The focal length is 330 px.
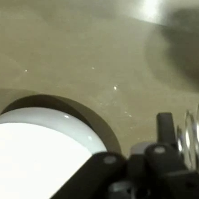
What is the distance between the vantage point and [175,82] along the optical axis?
35.9 cm

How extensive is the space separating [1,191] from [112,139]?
144 mm

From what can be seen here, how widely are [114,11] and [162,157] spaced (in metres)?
0.241

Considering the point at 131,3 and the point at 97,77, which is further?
the point at 97,77

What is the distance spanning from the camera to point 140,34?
1.112 feet

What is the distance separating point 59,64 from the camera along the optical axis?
38.4 centimetres

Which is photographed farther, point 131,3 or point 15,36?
point 15,36

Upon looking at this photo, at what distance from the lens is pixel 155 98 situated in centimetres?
37.7

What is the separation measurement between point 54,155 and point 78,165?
0.028m

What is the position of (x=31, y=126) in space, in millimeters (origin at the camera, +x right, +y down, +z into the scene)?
(-67, 28, 356)

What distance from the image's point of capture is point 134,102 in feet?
1.272

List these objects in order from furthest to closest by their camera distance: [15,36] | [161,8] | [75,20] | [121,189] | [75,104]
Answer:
[75,104] > [15,36] > [75,20] > [161,8] > [121,189]

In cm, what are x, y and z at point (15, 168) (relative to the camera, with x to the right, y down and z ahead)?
(-9.3, 7.7, 39.5)

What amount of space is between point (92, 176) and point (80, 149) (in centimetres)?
24.8

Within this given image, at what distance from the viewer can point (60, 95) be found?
0.408 meters

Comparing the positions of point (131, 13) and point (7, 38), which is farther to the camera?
point (7, 38)

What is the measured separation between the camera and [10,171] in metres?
0.399

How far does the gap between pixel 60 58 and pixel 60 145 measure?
96 mm

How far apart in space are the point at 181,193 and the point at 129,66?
28.0cm

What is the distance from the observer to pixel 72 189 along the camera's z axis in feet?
0.342

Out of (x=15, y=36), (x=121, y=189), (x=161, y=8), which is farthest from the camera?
(x=15, y=36)

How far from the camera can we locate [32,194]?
413mm

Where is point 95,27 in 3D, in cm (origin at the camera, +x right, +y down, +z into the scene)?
(-0.3, -7.4, 34.8)
